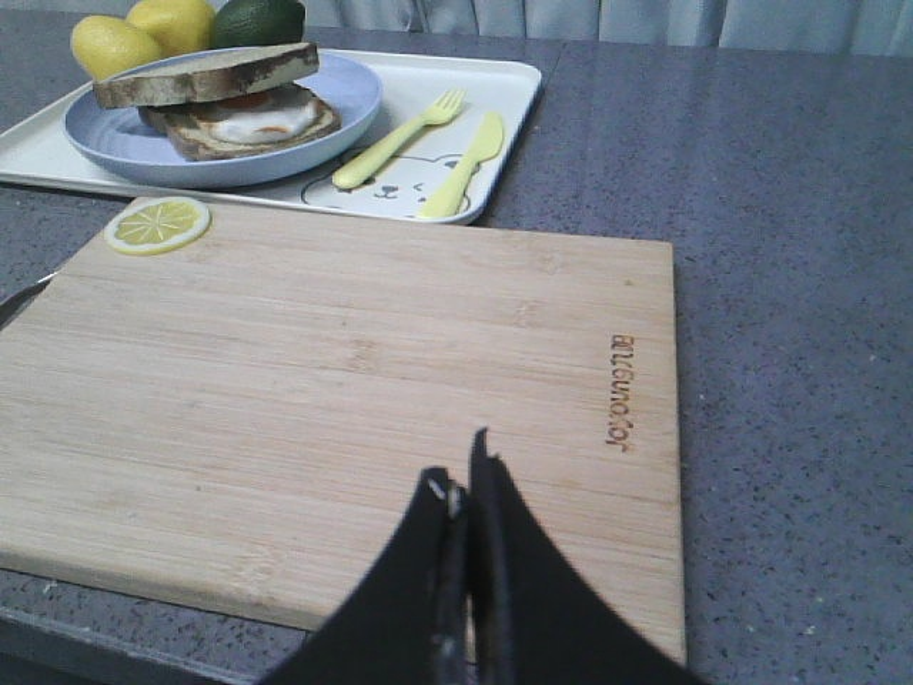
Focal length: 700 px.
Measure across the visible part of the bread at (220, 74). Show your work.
Real size: about 16.3 cm
Endpoints: (96, 99), (317, 55)
Apparent size = sqrt((317 - 96)^2 + (99 - 55)^2) = 225 px
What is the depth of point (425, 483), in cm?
10.5
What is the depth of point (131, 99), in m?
0.484
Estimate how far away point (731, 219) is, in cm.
43.6
